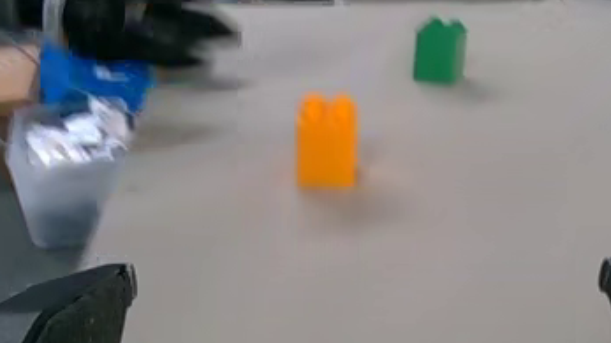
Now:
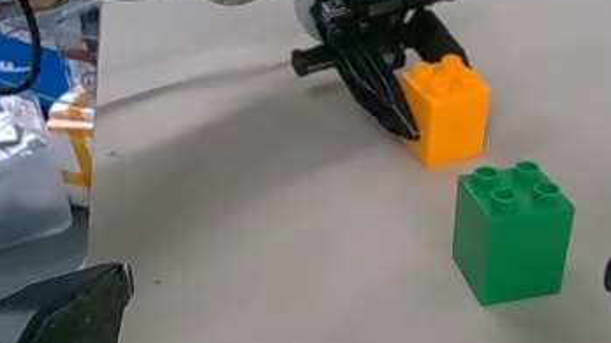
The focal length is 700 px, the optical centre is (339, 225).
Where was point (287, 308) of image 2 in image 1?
out of view
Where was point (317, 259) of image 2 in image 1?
[296, 320]
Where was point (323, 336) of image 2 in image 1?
out of view
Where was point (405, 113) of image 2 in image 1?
moved
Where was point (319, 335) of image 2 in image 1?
out of view
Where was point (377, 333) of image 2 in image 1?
out of view
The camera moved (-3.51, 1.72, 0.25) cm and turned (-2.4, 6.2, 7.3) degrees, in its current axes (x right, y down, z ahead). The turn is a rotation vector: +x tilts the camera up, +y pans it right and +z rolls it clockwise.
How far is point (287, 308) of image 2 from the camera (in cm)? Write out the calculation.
In image 1: out of view, so can't triangulate
Estimated depth ≈ 25.5 cm
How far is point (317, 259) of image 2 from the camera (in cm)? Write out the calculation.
In image 1: (296, 320)
Lens distortion: small
With the camera's turn undone = (296, 320) rotated by (2.4, -6.2, -7.3) degrees = (230, 301)
Shift in x = 230 - 317 = -87 px
Pixels from centre = 230 - 339 = -109 px
Depth = (focal length × move right - pixels from centre × move ahead) / shift = (700 × (-3.51) - (-109) × 0.25) / (-87) = (-2457 - (-27.25)) / (-87) = -2429.75 / (-87) = 27.9 cm
